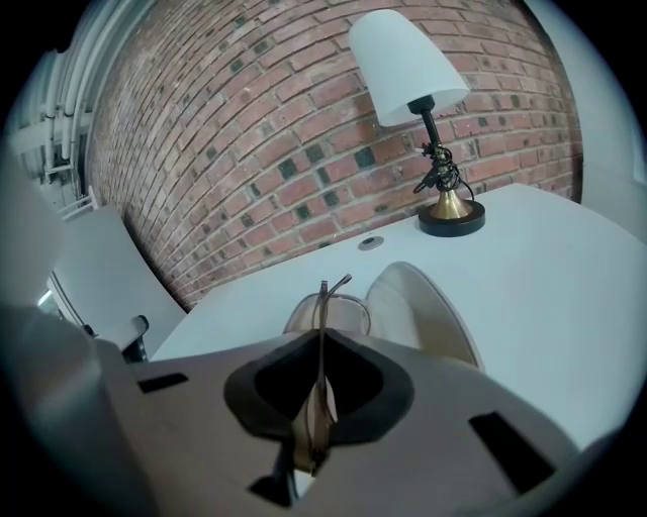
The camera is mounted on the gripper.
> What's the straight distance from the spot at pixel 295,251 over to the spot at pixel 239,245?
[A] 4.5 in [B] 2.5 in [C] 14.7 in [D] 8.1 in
D
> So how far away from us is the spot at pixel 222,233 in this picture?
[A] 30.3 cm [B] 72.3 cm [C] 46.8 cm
C
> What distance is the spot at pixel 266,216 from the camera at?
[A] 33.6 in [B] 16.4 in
B
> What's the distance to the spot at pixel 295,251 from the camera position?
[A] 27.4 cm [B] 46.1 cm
B
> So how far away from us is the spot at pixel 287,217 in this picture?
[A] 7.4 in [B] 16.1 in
B
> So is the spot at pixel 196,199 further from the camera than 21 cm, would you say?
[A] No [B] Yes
B
